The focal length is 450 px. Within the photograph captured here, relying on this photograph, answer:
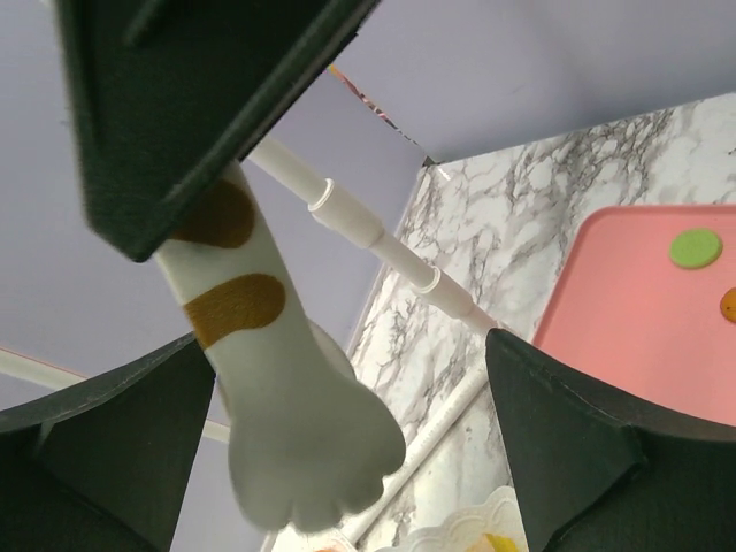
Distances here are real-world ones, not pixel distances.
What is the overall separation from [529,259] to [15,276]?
2.139 feet

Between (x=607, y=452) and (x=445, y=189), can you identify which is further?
(x=445, y=189)

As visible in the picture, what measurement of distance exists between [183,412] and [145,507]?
0.025 m

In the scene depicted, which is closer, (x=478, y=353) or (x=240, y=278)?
(x=240, y=278)

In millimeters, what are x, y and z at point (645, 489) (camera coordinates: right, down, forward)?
(39, 30, 64)

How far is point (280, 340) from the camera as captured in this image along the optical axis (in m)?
0.105

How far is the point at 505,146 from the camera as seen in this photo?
2.686 feet

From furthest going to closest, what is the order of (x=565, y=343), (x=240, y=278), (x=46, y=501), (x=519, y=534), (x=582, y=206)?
(x=582, y=206) > (x=565, y=343) > (x=519, y=534) > (x=240, y=278) > (x=46, y=501)

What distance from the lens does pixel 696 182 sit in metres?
0.496

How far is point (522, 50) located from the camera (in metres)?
0.623

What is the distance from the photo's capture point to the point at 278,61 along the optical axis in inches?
3.07

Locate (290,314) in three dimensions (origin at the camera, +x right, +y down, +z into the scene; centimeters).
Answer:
(-1.9, 0.8, 10.6)

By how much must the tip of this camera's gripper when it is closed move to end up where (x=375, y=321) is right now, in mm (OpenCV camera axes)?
(13, 51, 648)

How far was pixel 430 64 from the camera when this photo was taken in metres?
0.713

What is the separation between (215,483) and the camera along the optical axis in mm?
684

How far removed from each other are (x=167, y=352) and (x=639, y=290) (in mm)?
501

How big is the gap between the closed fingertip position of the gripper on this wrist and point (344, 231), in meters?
0.263

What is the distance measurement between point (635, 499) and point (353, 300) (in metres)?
0.773

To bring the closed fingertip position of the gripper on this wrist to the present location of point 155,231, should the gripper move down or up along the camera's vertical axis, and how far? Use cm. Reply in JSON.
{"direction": "up", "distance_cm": 2.8}

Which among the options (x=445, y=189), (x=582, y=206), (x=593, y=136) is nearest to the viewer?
(x=582, y=206)

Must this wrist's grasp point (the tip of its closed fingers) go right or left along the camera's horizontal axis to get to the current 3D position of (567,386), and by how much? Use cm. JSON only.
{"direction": "right", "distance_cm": 4.8}

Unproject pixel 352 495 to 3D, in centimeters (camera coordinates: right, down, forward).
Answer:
(-0.5, 5.8, 12.3)

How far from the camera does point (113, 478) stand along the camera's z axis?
0.088 m

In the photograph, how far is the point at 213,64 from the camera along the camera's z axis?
7.7cm

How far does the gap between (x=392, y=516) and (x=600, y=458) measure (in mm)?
569

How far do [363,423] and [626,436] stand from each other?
69 mm
